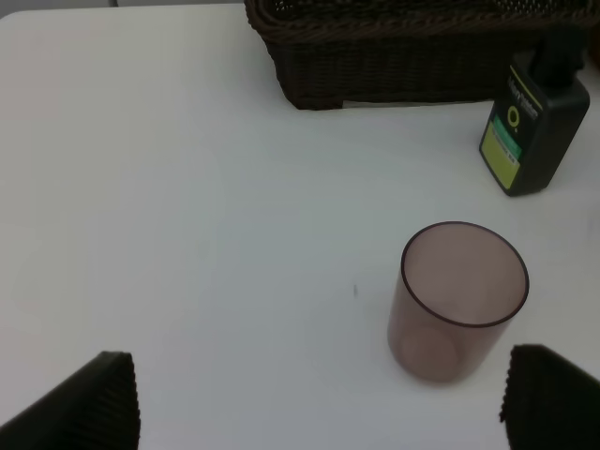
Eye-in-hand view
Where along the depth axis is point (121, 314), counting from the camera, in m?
Roughly 0.40 m.

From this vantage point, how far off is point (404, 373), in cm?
Roughly 37 cm.

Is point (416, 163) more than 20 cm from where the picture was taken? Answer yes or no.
Yes.

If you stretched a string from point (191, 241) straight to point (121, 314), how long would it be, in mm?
Roughly 76 mm.

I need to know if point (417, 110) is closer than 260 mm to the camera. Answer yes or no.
No.

